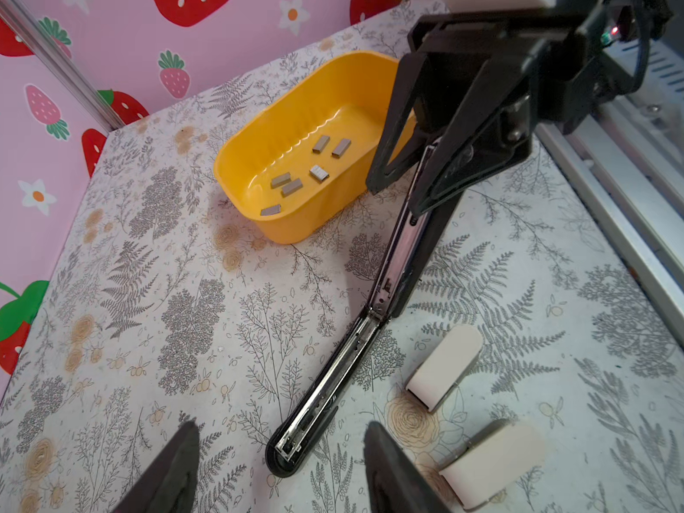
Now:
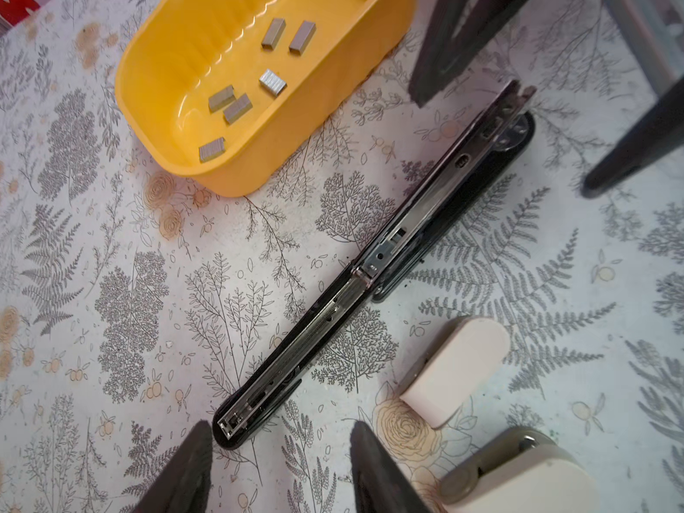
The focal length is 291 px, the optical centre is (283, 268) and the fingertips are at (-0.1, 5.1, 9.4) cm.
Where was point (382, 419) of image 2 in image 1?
[392, 412]
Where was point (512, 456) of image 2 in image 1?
[493, 431]
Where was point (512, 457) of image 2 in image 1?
[493, 431]
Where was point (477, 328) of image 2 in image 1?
[459, 331]
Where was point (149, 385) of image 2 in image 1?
[199, 381]
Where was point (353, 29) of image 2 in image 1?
[377, 146]
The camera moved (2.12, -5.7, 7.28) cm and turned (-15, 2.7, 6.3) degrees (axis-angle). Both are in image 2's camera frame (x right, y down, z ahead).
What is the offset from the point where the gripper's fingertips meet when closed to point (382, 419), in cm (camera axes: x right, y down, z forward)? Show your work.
In image 1: (392, 412)
Lens distortion: small
Corrected for the turn = (392, 412) rotated by (15, -2.7, -6.3) degrees = (378, 314)
Disparity in y = 314 - 419 = -105 px
Pixels from centre = 314 - 268 = 46 px
Depth = (focal length * move down - pixels from centre * move ahead) / disparity = (291 * (-5.7) - 46 * 7.28) / (-105) = (-1658.7 - 334.88) / (-105) = -1993.58 / (-105) = 19.0 cm
Right of the camera ≈ 6.5 cm
Down from the camera ≈ 9.2 cm
From the fingertips = (right, down, depth) - fingertips = (6.5, 9.2, 19.0) - (-0.1, 5.1, 9.4) = (6.6, 4.1, 9.6) cm
Would the fingertips close on that exact spot? no
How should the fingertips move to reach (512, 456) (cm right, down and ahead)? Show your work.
In image 1: (493, 431)
Lens distortion: small
Corrected for the turn = (493, 431) rotated by (15, -2.7, -6.3) degrees = (466, 319)
Disparity in y = 319 - 456 = -137 px
Pixels from centre = 319 - 268 = 51 px
Depth = (focal length * move down - pixels from centre * move ahead) / disparity = (291 * (-5.7) - 51 * 7.28) / (-137) = (-1658.7 - 371.28) / (-137) = -2029.98 / (-137) = 14.8 cm
Right of the camera ≈ 11.7 cm
Down from the camera ≈ 8.9 cm
From the fingertips = (right, down, depth) - fingertips = (11.7, 8.9, 14.8) - (-0.1, 5.1, 9.4) = (11.8, 3.8, 5.4) cm
Would the fingertips close on that exact spot? no
